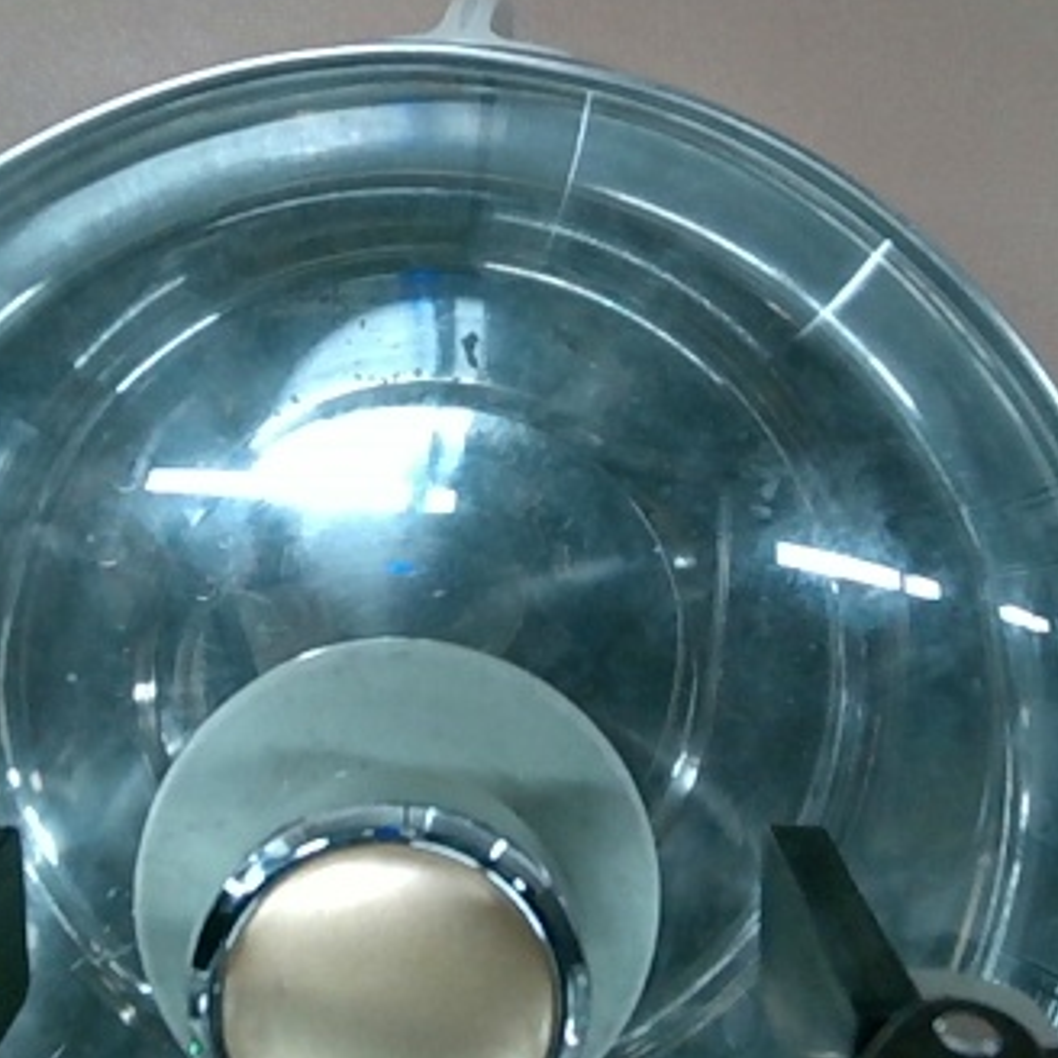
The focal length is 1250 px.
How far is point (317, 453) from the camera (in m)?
0.21
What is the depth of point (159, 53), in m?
0.33
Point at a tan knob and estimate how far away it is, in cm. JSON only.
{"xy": [388, 985], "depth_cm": 13.8}
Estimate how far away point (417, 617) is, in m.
0.21
